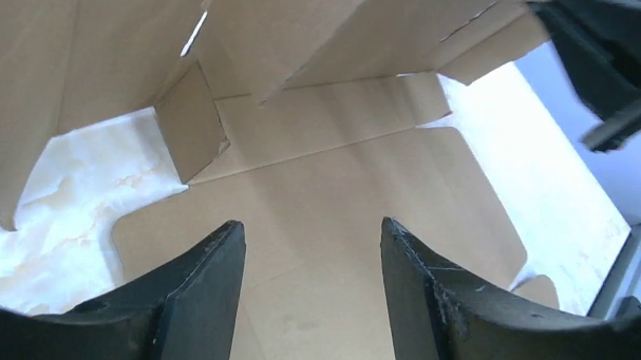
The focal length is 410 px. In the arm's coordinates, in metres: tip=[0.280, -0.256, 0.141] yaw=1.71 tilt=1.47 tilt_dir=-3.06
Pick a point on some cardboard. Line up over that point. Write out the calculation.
Cardboard: pixel (320, 2)
Spot straight below the gripper: (207, 310)
Gap right in the image ≈ -0.023 m (measured parallel to the ground, though from here the point appears right of the landing spot)
Gap up in the image ≈ 0.056 m
Image right, in the arm's axes = (cos(yaw), sin(yaw)) = (cos(1.71), sin(1.71)) = (-0.139, 0.990)
Image up, in the arm's axes = (-sin(yaw), cos(yaw)) = (-0.990, -0.139)
Move = gap right × image right + gap up × image up = -0.023 × (-0.139, 0.990) + 0.056 × (-0.990, -0.139) = (-0.052, -0.031) m
New position = tip + move = (0.280, -0.256) + (-0.052, -0.031) = (0.228, -0.287) m
Distance to move = √((-0.052)² + (-0.031)²) = 0.061 m
Lined up before moving (within 0.02 m)? 0.061 ≥ 0.02, so no
